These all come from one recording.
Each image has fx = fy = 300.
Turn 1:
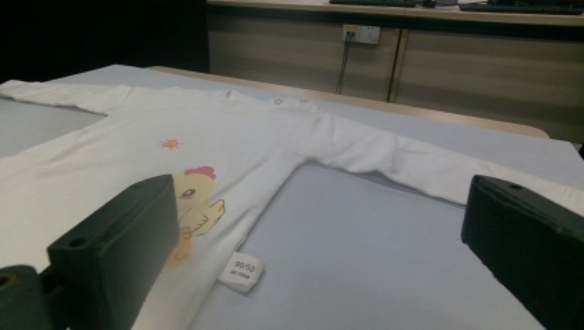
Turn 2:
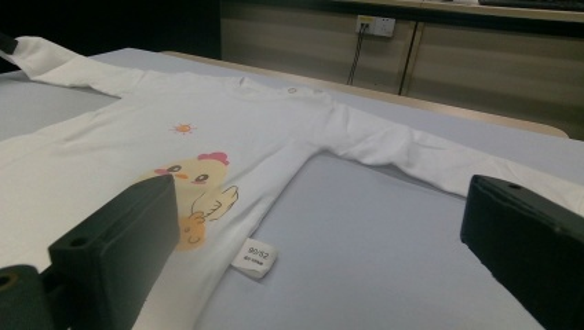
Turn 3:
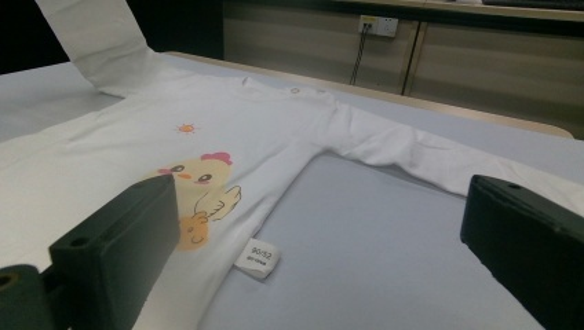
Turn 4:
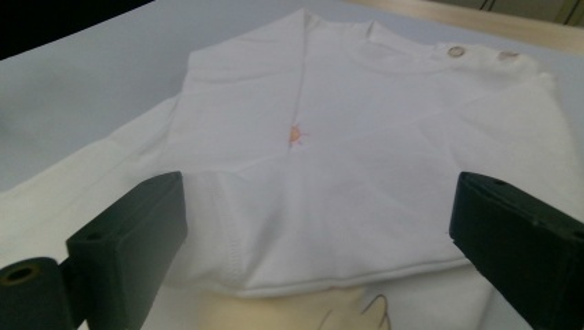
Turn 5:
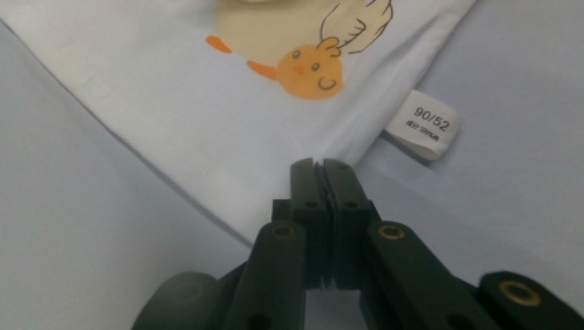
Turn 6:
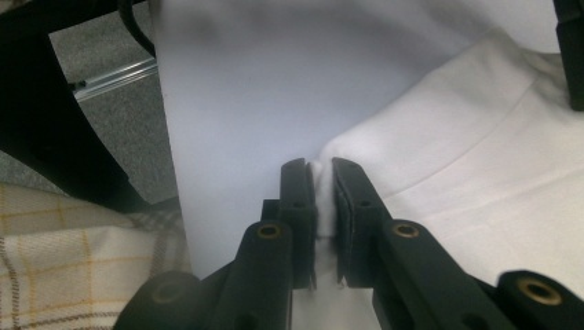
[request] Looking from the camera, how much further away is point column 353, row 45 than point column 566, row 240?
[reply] Approximately 6.1 cm.
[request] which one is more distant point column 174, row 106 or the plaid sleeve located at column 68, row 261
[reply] The plaid sleeve located at column 68, row 261, I'd say.
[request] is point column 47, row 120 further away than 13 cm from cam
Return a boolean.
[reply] true
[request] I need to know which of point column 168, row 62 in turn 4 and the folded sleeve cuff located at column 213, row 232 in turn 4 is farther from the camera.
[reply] It would be point column 168, row 62 in turn 4.
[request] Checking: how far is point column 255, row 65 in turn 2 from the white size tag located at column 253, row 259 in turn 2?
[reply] Close to 163.4 cm.
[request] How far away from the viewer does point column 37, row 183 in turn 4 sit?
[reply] About 21.0 cm from the camera.
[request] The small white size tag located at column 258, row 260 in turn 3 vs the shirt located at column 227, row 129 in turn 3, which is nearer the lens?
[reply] The small white size tag is closest.
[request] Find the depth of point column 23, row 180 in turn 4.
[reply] About 21.9 cm from the camera.
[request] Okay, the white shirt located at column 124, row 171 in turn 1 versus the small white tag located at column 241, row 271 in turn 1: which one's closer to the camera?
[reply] The small white tag is in front.
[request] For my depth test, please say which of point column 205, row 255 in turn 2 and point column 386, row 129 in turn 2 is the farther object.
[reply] I think point column 386, row 129 in turn 2.
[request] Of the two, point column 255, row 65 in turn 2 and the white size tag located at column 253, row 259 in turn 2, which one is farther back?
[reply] I'd go with point column 255, row 65 in turn 2.
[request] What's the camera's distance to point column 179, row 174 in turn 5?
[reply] The depth is 11.6 cm.
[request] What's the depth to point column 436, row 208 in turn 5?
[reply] Somewhere near 10.5 cm.
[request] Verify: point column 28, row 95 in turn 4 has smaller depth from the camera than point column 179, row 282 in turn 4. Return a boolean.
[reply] false
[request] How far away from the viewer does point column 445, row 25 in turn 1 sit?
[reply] 126.0 cm, roughly.
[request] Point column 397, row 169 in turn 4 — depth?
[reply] Close to 18.7 cm.
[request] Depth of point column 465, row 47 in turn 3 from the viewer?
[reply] 126.8 cm.
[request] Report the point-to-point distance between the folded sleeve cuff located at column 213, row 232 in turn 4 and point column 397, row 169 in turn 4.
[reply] Roughly 11.7 cm in a straight line.
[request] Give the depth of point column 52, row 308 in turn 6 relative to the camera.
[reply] It's roughly 18.7 cm from the lens.
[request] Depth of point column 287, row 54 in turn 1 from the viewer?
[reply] The depth is 154.9 cm.
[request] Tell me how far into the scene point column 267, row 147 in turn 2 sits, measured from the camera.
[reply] Maybe 29.8 cm.
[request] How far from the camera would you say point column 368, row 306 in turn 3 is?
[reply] Around 16.3 cm.
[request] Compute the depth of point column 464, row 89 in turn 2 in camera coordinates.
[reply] Roughly 134.2 cm.
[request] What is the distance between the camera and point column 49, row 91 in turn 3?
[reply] It's roughly 41.1 cm from the lens.
